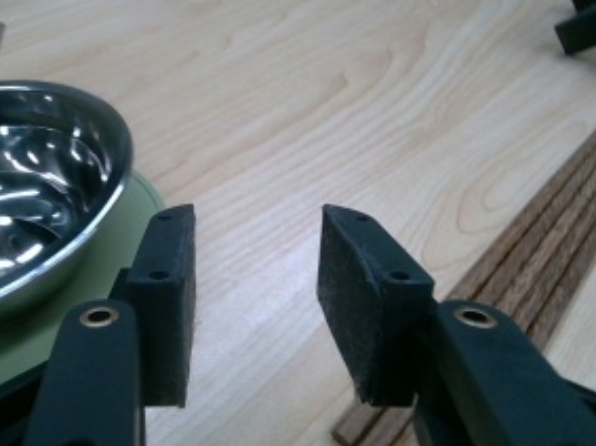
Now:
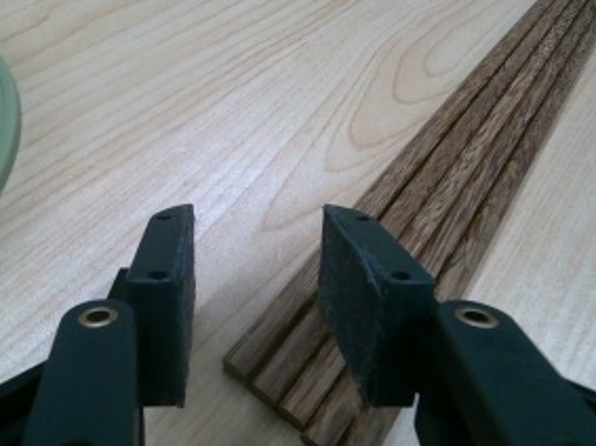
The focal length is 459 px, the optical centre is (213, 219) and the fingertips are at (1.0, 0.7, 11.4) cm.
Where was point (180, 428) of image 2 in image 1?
out of view
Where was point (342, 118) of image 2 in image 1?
[415, 246]
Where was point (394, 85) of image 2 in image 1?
[458, 218]
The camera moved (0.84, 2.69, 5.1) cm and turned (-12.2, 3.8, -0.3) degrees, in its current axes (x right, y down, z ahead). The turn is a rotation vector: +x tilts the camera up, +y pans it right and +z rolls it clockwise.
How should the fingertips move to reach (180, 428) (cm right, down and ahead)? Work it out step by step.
Same point in image 1: out of view, so can't triangulate
Depth ≈ 11.3 cm
Right of the camera = (x - centre x) * depth / focal length = (180 - 213) * 11.3 / 459 = -0.8 cm
Down from the camera = (y - centre y) * depth / focal length = (428 - 219) * 11.3 / 459 = 5.1 cm
From the fingertips = (right, down, depth) - fingertips = (-0.8, 5.1, 11.3) - (1.0, 0.7, 11.4) = (-1.8, 4.4, -0.1) cm
Is that point where the fingertips would close? no
